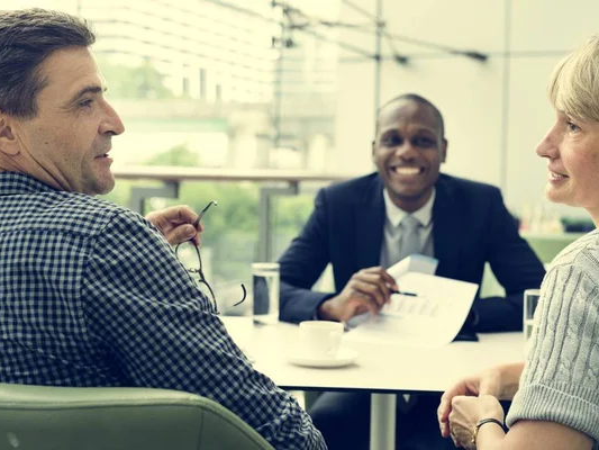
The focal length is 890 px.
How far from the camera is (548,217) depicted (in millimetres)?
5490

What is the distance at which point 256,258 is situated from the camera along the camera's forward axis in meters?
3.80

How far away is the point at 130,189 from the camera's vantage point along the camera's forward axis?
3.27m

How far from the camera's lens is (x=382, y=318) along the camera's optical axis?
2.14 metres

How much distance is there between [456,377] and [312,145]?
5.39m

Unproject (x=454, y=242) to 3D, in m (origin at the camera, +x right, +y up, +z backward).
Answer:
(0.45, -0.05, -2.57)

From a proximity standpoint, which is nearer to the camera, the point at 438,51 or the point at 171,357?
the point at 171,357

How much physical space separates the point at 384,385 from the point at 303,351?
0.24 metres

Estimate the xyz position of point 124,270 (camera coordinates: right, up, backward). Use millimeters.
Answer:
(-226, -59, -1153)

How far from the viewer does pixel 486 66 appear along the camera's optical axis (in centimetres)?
617

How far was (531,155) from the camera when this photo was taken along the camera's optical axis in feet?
19.6

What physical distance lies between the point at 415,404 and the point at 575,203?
3.34 ft

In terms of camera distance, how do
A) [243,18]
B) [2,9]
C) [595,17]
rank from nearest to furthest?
1. [2,9]
2. [243,18]
3. [595,17]

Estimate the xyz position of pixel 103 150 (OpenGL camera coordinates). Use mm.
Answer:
(-326, 125, -1489)

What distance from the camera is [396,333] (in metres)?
2.06

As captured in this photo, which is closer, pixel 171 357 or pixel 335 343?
pixel 171 357

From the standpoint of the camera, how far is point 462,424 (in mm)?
1407

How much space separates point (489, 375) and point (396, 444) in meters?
0.73

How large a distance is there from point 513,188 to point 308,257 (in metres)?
3.68

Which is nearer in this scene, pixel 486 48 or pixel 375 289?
pixel 375 289

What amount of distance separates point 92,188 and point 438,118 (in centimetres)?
158

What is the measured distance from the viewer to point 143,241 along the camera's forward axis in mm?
1183

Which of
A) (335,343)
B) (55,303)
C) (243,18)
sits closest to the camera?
(55,303)
